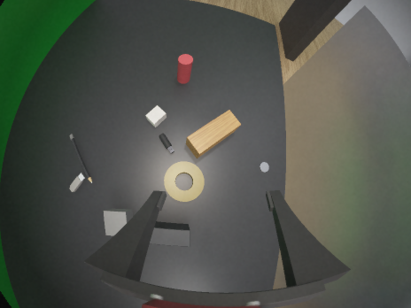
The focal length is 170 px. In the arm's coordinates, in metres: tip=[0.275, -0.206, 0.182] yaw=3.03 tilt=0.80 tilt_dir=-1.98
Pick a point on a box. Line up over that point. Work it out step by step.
Box: at (171, 234)
Going straight down, the gripper lands at: (192, 191)
Offset right in the picture: about -0.036 m
Offset up in the picture: about -0.067 m
Picture right, in the arm's axes = (cos(yaw), sin(yaw)) = (cos(3.03), sin(3.03)) = (-0.994, 0.111)
Picture up, in the arm's axes = (-sin(yaw), cos(yaw)) = (-0.111, -0.994)
Move = offset right * picture right + offset up * picture up = -0.036 * (-0.994, 0.111) + (-0.067) * (-0.111, -0.994) = (0.043, 0.063) m
New position = tip + move = (0.275, -0.206) + (0.043, 0.063) = (0.318, -0.143) m
Length of the move = sqrt(0.043^2 + 0.063^2) = 0.076 m
Lined up before moving (within 0.02 m)? 0.076 >= 0.02, so no
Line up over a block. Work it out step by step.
Block: at (212, 134)
Going straight down, the gripper lands at: (192, 191)
Offset right in the picture: about 0.030 m
Offset up in the picture: about 0.099 m
Picture right, in the arm's axes = (cos(yaw), sin(yaw)) = (cos(3.03), sin(3.03)) = (-0.994, 0.111)
Picture up, in the arm's axes = (-sin(yaw), cos(yaw)) = (-0.111, -0.994)
Move = offset right * picture right + offset up * picture up = 0.030 * (-0.994, 0.111) + 0.099 * (-0.111, -0.994) = (-0.041, -0.095) m
New position = tip + move = (0.275, -0.206) + (-0.041, -0.095) = (0.234, -0.301) m
Length of the move = sqrt((-0.041)^2 + (-0.095)^2) = 0.103 m
Lined up before moving (within 0.02 m)? 0.103 >= 0.02, so no
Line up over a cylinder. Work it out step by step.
Cylinder: at (184, 68)
Going straight down, the gripper lands at: (192, 191)
Offset right in the picture: about -0.031 m
Offset up in the picture: about 0.230 m
Picture right, in the arm's axes = (cos(yaw), sin(yaw)) = (cos(3.03), sin(3.03)) = (-0.994, 0.111)
Picture up, in the arm's axes = (-sin(yaw), cos(yaw)) = (-0.111, -0.994)
Move = offset right * picture right + offset up * picture up = -0.031 * (-0.994, 0.111) + 0.230 * (-0.111, -0.994) = (0.005, -0.232) m
New position = tip + move = (0.275, -0.206) + (0.005, -0.232) = (0.280, -0.438) m
Length of the move = sqrt(0.005^2 + (-0.232)^2) = 0.232 m
Lined up before moving (within 0.02 m)? 0.232 >= 0.02, so no
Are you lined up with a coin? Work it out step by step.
Coin: at (264, 166)
Going straight down, the gripper lands at: (192, 191)
Offset right in the picture: about 0.151 m
Offset up in the picture: about 0.050 m
Picture right, in the arm's axes = (cos(yaw), sin(yaw)) = (cos(3.03), sin(3.03)) = (-0.994, 0.111)
Picture up, in the arm's axes = (-sin(yaw), cos(yaw)) = (-0.111, -0.994)
Move = offset right * picture right + offset up * picture up = 0.151 * (-0.994, 0.111) + 0.050 * (-0.111, -0.994) = (-0.156, -0.033) m
New position = tip + move = (0.275, -0.206) + (-0.156, -0.033) = (0.119, -0.239) m
Length of the move = sqrt((-0.156)^2 + (-0.033)^2) = 0.159 m
Lined up (within 0.02 m)? 0.159 >= 0.02, so no
